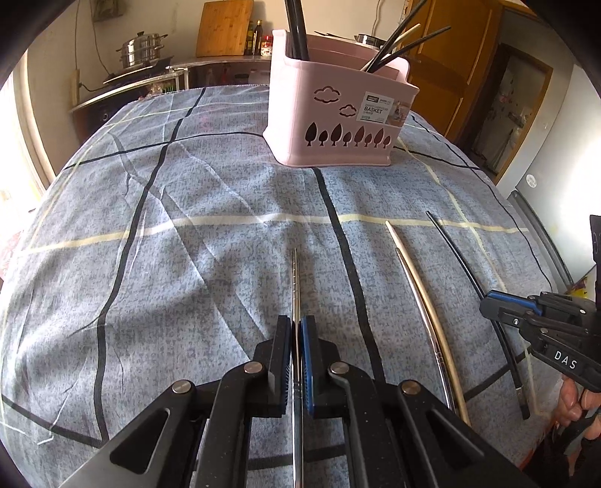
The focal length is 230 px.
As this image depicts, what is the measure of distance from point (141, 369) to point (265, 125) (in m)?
0.303

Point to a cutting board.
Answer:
(225, 26)

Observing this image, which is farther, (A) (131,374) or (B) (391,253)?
(B) (391,253)

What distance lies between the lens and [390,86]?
164 millimetres

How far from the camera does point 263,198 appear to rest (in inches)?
7.06

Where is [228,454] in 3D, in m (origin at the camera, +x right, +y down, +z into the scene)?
(-0.018, 0.049, 0.042)

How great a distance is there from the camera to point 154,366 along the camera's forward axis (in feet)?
0.326

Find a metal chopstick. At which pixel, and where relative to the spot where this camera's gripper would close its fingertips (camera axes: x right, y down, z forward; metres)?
(296, 280), offset (-0.001, -0.024, 0.014)

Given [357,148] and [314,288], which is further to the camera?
[357,148]

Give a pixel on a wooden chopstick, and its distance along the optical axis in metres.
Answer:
[420, 285], 0.154 metres

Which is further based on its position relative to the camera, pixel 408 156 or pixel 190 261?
pixel 408 156

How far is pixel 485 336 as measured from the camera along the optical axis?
13.7 cm

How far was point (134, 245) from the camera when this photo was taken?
0.140 m

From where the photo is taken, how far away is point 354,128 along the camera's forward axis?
205mm

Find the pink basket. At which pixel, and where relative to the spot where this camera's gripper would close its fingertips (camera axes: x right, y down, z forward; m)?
(338,109), offset (0.038, -0.180, 0.050)

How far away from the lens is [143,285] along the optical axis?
0.411 ft

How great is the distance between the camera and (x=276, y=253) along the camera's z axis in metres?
0.153

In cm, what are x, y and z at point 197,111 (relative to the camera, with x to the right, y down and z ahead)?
(-16.6, -25.0, 29.4)

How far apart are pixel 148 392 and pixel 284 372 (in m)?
0.081

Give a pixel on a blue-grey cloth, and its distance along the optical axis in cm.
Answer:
[187, 210], 16.4 cm

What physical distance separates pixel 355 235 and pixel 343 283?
4.4cm

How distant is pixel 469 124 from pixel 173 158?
10.947 ft

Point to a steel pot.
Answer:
(140, 49)
